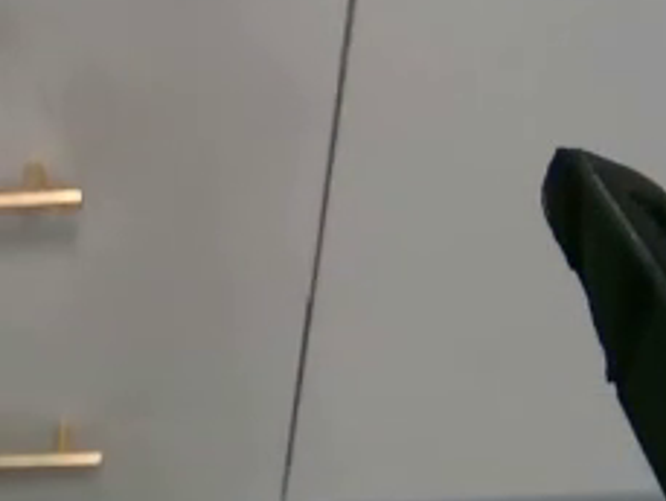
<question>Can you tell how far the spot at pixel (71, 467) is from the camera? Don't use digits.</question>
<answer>Sixty-four centimetres.</answer>
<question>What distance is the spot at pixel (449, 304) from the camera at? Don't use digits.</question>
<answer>Sixty-two centimetres.</answer>
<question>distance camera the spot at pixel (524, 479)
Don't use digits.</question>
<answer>Seventy-nine centimetres.</answer>
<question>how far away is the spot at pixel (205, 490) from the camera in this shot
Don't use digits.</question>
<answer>Seventy-three centimetres.</answer>
